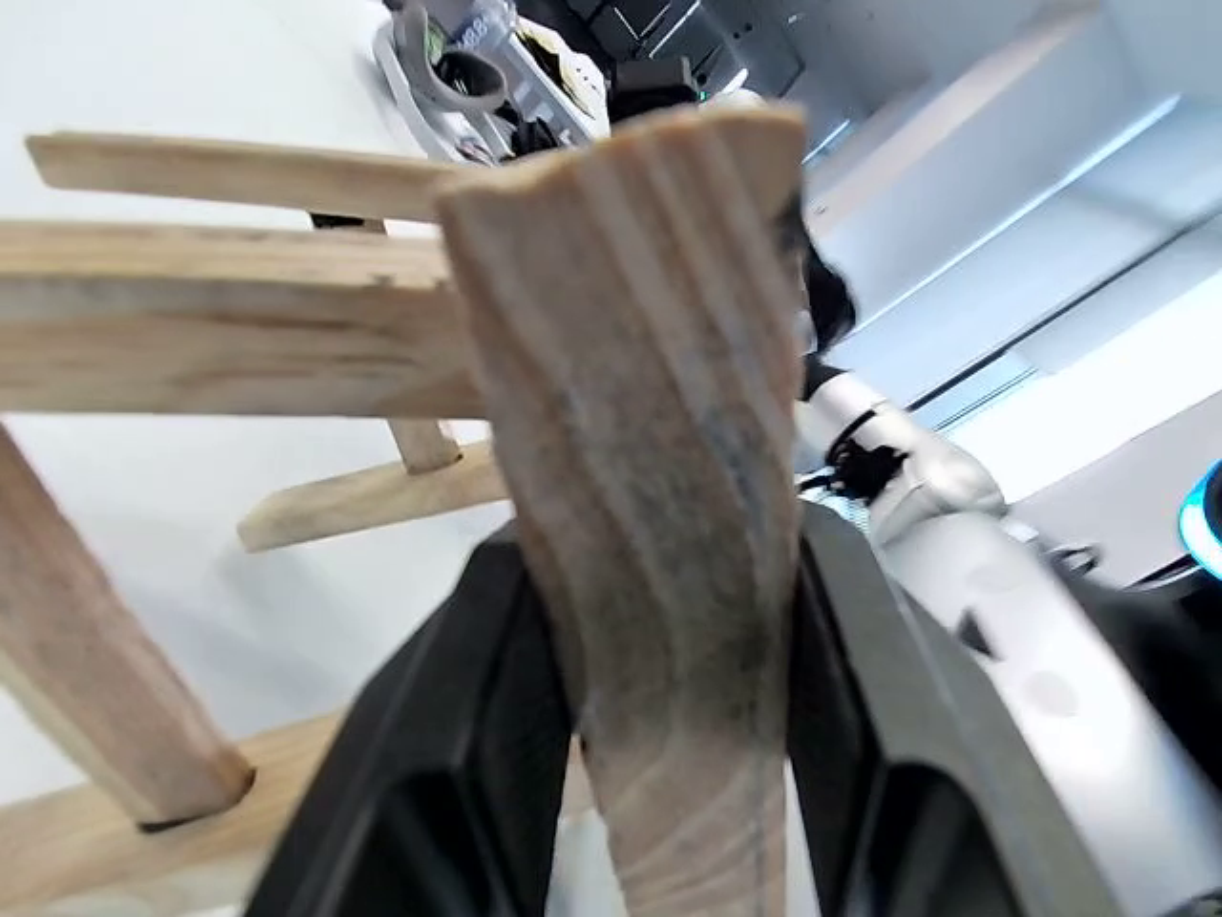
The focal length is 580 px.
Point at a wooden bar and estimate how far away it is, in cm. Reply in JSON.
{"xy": [631, 325], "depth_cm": 6.1}
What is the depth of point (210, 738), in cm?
10.5
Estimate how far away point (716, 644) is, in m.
0.072
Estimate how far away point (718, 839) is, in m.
0.086
